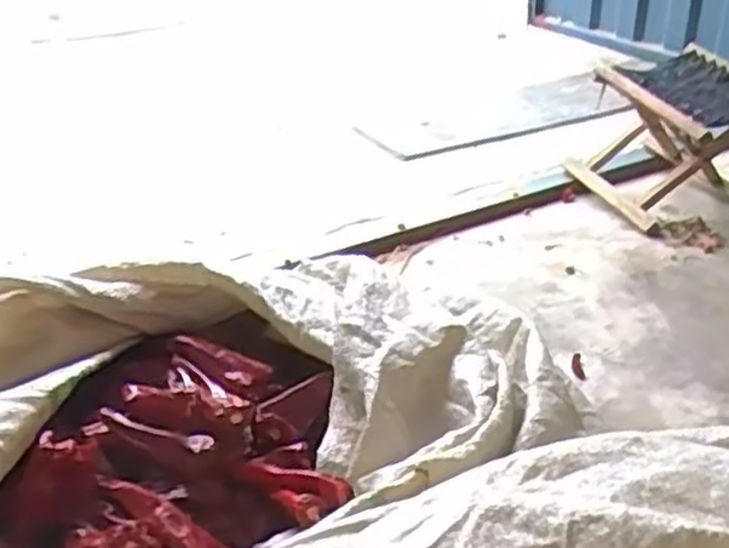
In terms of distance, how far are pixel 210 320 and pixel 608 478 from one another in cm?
38.2

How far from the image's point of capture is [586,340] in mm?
1294

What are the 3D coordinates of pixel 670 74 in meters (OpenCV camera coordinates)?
(0.591, -0.384, 1.631)

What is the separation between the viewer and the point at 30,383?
619 millimetres

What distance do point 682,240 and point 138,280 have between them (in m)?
1.164

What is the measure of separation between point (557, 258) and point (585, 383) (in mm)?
388

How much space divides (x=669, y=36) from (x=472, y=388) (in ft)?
6.827

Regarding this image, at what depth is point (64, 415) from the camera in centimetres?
63.4

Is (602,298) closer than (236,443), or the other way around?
(236,443)

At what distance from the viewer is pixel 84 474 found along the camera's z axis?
0.586 m

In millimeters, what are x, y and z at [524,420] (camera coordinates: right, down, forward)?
(129, 117, 665)

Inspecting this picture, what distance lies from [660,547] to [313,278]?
0.517m

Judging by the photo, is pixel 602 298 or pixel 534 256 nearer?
pixel 602 298

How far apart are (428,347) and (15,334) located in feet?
1.081

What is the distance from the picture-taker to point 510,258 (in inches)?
61.81

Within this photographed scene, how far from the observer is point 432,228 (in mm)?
1603

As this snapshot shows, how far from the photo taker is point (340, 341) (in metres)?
0.684

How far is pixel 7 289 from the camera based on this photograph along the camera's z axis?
66.7cm

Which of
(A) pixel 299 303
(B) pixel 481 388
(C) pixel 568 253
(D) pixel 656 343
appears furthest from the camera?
(C) pixel 568 253

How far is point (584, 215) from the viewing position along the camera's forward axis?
1.689 m

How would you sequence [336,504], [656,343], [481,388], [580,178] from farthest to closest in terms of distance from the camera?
[580,178], [656,343], [481,388], [336,504]

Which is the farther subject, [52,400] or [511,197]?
[511,197]

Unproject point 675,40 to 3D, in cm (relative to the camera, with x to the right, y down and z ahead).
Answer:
(88.8, -66.5, 241.9)
